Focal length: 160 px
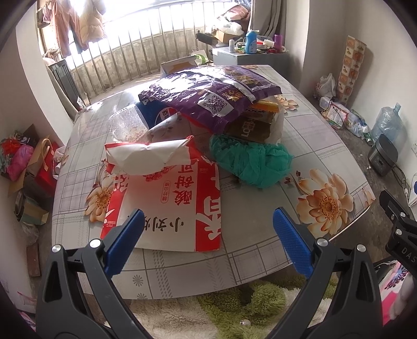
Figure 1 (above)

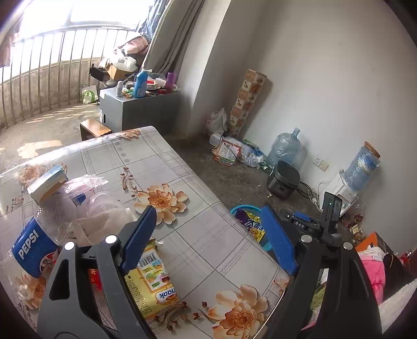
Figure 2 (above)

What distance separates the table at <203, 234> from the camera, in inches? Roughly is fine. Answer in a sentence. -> The table at <203, 234> sits about 11 inches away.
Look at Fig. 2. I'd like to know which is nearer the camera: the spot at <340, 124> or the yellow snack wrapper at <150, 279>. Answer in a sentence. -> The yellow snack wrapper at <150, 279> is nearer.
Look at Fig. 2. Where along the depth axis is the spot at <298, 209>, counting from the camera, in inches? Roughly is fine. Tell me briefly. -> 47 inches or so.
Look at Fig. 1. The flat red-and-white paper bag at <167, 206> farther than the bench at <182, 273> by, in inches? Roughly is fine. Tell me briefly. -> By about 2 inches.
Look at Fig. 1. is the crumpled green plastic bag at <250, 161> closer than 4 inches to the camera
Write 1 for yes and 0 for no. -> 0
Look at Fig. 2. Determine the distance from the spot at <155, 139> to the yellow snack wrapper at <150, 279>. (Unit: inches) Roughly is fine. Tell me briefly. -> Somewhere around 15 inches.
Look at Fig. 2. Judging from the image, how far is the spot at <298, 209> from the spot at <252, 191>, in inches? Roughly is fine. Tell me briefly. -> Roughly 18 inches in a straight line.
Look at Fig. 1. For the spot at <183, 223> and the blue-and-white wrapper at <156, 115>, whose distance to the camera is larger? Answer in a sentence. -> The blue-and-white wrapper at <156, 115> is the farther one.
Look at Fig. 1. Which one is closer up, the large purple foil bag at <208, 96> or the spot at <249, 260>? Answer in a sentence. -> The spot at <249, 260> is nearer.
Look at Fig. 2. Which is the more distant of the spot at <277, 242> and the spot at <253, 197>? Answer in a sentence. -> It would be the spot at <253, 197>.
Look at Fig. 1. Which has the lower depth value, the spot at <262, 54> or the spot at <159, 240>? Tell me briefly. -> Closer: the spot at <159, 240>
